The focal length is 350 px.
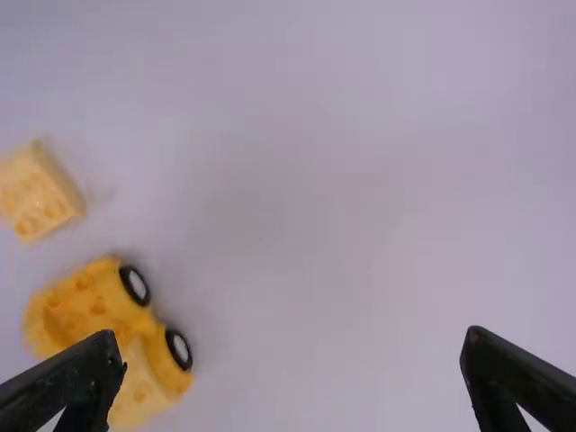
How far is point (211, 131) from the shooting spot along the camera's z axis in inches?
8.41

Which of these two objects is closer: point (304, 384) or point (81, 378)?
point (81, 378)

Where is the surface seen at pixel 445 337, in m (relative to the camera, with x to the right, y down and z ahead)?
(0.117, 0.087, 0.263)

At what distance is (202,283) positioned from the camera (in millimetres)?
223

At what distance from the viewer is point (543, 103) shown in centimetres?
25.7

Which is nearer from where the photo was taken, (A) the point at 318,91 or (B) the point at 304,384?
(A) the point at 318,91

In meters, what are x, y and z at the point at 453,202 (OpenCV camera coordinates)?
(0.117, -0.012, 0.251)

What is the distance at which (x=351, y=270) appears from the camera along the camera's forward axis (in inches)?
9.50

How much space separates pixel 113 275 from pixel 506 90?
285mm

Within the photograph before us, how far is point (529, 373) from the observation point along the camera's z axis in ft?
0.223

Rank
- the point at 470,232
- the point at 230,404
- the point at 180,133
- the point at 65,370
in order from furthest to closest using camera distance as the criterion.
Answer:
the point at 470,232 → the point at 230,404 → the point at 180,133 → the point at 65,370

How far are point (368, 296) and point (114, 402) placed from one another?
16.5 centimetres

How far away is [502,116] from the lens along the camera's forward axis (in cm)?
25.1

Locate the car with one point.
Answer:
[99,325]

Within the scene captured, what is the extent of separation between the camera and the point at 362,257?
0.794ft

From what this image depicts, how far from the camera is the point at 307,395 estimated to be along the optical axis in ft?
0.807

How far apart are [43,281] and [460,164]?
27.9cm

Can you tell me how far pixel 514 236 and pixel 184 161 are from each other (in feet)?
0.800
